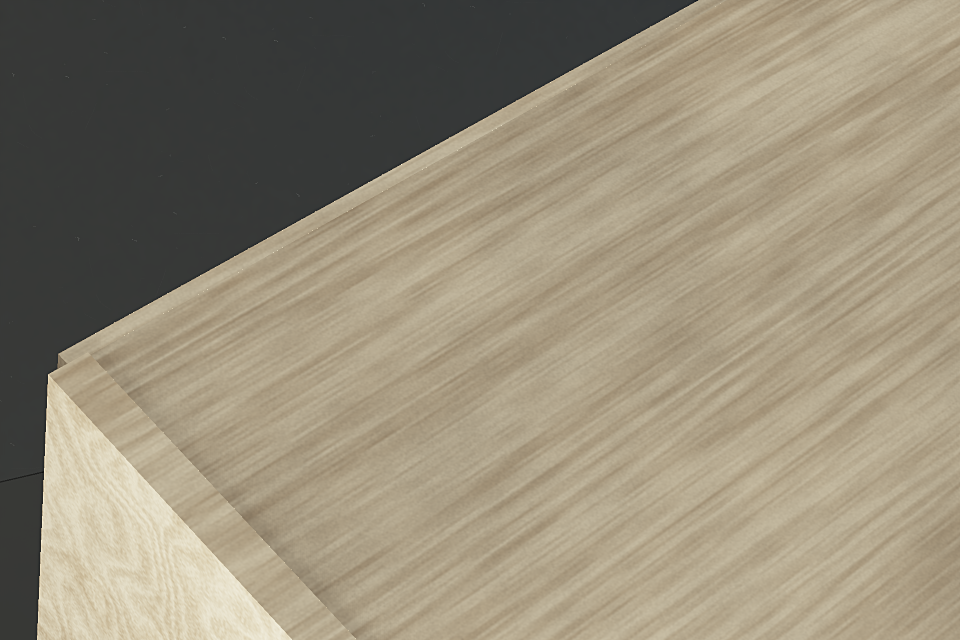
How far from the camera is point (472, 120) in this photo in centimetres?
224.2

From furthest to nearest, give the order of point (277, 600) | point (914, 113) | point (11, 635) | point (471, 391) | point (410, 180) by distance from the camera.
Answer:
point (11, 635)
point (914, 113)
point (410, 180)
point (471, 391)
point (277, 600)

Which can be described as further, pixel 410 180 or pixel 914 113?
pixel 914 113

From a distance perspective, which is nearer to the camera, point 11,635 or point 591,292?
point 591,292

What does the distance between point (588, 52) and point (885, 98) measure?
1729mm

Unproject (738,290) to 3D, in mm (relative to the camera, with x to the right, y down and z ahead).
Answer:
(59, -7, 558)

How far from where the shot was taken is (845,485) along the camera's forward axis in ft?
1.730

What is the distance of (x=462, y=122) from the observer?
88.12 inches

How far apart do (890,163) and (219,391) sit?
0.592ft

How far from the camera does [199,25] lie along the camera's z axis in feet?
7.423

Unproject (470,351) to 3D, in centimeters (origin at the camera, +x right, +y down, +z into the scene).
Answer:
(-0.2, 0.7, 53.4)

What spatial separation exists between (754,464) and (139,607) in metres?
0.137

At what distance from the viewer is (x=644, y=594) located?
50.1 cm

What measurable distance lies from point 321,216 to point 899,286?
0.135m

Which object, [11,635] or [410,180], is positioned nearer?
[410,180]

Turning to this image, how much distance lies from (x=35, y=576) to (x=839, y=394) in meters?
0.428

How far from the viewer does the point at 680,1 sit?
2391 millimetres

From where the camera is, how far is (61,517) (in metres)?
0.543

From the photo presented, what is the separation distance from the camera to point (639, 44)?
0.604 m

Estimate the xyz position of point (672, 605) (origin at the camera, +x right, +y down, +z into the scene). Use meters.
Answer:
(0.039, 0.059, 0.500)

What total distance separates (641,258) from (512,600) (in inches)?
3.97

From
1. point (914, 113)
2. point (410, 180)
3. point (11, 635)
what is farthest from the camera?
point (11, 635)

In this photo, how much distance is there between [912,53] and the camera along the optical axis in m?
0.619
